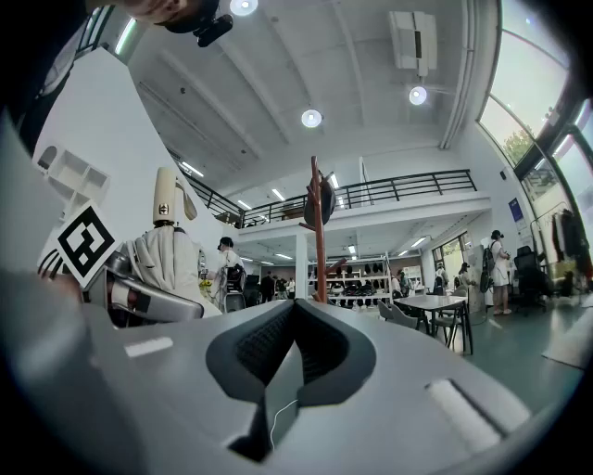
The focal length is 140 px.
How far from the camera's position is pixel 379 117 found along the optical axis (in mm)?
2733

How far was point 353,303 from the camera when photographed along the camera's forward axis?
2.984 m

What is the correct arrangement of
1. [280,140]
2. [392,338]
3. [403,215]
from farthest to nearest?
[280,140]
[403,215]
[392,338]

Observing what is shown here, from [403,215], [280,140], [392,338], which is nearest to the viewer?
[392,338]

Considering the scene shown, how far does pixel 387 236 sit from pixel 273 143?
170.81 inches

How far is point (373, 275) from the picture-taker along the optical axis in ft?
9.921

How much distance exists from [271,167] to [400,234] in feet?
14.965

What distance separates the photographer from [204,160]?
169.68 inches

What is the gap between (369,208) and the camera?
2.903 m

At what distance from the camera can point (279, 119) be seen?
3.152 meters

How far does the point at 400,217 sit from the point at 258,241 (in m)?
3.717

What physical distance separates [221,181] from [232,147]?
1869 mm

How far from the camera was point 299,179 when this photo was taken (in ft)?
15.716

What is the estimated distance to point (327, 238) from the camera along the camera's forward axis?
12.094ft

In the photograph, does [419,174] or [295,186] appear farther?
[295,186]

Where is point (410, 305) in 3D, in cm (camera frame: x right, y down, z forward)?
(139.4, 86.9, 133.2)

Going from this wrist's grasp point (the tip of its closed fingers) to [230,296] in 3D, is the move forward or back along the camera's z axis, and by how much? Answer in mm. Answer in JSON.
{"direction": "forward", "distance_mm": 1378}

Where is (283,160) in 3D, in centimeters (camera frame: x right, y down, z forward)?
(-43.9, -249.3, 434.2)

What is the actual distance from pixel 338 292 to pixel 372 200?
2.362 meters

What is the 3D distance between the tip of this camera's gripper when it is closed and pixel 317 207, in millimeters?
457

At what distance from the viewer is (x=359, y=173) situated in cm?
448.3

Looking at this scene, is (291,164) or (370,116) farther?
(291,164)

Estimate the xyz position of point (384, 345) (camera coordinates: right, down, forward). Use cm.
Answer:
(3.9, 4.9, 4.6)

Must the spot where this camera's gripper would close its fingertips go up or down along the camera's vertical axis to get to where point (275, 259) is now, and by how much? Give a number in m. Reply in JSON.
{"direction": "down", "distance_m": 0.903}

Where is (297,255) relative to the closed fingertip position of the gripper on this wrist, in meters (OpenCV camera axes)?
(0.024, 0.446, 3.232)

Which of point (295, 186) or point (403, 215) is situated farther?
point (295, 186)

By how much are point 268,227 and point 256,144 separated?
2.741 metres
